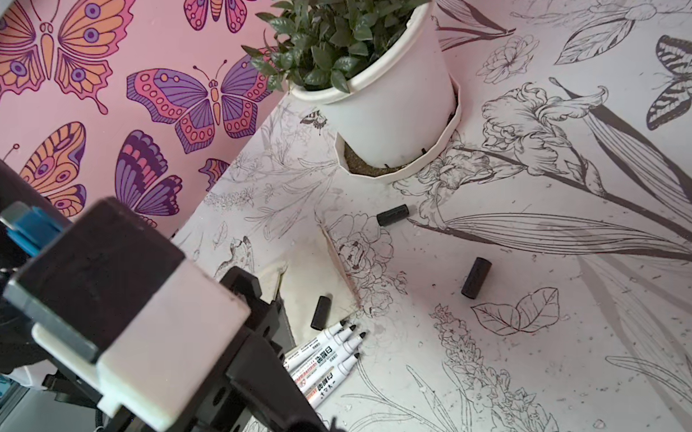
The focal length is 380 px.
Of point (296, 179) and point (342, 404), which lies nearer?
point (342, 404)

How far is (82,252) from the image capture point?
0.08 metres

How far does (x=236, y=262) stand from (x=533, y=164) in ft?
1.28

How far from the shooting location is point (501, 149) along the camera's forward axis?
0.42m

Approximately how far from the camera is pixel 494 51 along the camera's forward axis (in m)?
0.49

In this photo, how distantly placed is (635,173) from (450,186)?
148 mm

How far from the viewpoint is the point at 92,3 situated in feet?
1.80

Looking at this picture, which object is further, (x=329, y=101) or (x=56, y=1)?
(x=56, y=1)

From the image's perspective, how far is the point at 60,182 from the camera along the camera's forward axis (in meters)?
0.61

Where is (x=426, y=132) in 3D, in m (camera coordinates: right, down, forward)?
(0.084, -0.084, 0.437)

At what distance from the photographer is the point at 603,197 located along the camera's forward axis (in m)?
0.34

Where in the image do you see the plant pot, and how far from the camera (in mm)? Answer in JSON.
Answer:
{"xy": [388, 103], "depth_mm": 390}

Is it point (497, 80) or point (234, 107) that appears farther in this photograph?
point (234, 107)

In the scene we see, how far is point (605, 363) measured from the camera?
0.29 metres

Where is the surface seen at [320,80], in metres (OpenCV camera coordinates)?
(-0.027, -0.121, 0.371)

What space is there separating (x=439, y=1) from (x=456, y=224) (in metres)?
0.36

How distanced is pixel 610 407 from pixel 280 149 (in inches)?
20.17

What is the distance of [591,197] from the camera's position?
0.35 metres
